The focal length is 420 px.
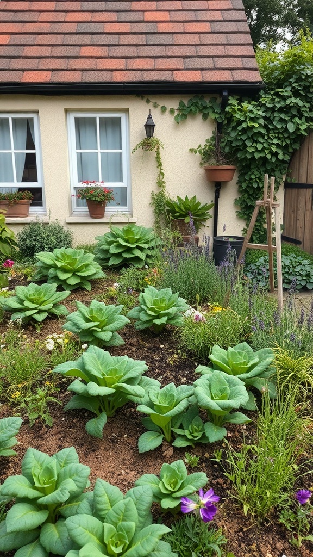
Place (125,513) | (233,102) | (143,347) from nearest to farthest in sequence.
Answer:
(125,513), (143,347), (233,102)

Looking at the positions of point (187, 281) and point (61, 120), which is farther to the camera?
point (61, 120)

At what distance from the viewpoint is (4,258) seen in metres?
6.02

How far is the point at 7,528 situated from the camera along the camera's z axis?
62.0 inches

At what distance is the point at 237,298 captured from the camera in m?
3.74

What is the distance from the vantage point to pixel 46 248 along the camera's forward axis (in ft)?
21.1

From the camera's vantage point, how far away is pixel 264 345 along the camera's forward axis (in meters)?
3.05

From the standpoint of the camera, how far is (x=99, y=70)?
6.79 meters

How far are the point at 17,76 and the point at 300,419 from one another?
6615mm

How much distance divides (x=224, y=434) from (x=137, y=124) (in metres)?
5.88

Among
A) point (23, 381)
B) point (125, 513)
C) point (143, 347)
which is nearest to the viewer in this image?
point (125, 513)

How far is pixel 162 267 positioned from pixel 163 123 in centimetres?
317

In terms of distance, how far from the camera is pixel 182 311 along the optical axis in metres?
3.57

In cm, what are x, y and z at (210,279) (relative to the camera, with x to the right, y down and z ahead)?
(56, 1, 434)

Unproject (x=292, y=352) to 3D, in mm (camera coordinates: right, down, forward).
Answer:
(912, 495, 2836)

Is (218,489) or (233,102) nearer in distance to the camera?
(218,489)

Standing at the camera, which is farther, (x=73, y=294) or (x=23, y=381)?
(x=73, y=294)

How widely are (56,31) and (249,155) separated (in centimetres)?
394

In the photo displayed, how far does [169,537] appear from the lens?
1.78 m

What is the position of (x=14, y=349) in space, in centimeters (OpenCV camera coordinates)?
(-103, 52, 306)

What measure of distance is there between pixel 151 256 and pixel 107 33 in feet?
13.7

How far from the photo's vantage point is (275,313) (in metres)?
3.19

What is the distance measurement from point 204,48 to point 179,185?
2.31 metres
